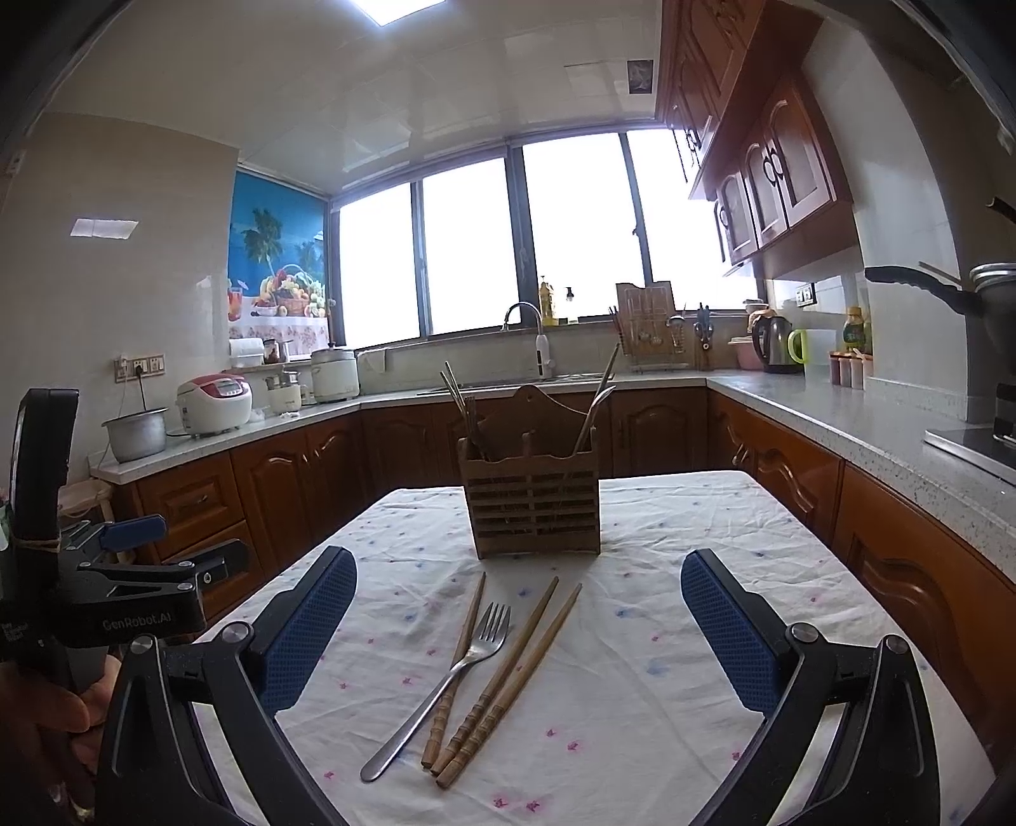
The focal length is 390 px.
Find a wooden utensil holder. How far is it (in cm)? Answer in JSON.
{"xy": [527, 503], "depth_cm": 38.2}
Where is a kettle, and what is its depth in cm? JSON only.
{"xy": [770, 333], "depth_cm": 114.6}
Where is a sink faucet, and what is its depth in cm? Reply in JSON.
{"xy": [545, 368], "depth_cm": 167.3}
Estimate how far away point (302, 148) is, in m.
1.390
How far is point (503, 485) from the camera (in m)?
0.381
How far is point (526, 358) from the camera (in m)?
1.821
